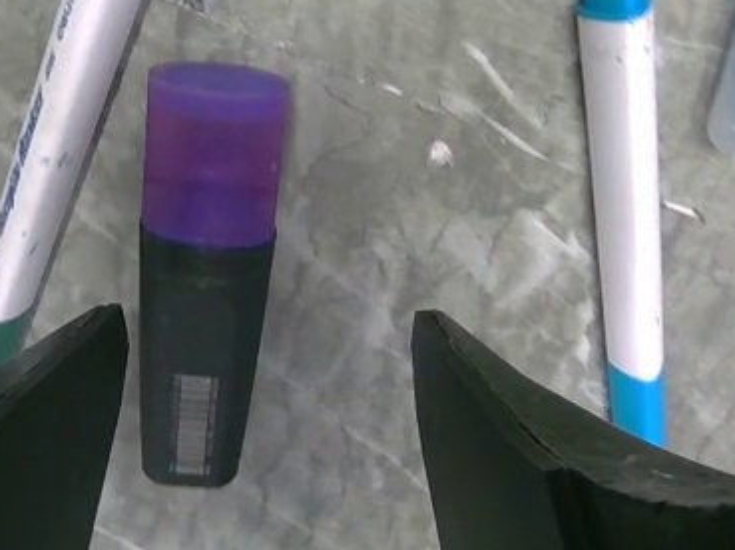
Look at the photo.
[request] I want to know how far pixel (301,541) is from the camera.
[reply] 22.5 centimeters
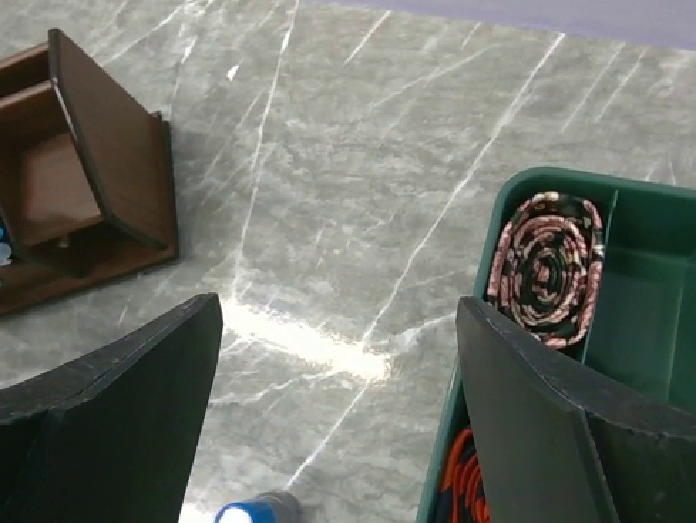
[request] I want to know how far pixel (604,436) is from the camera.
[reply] 6.2 centimeters
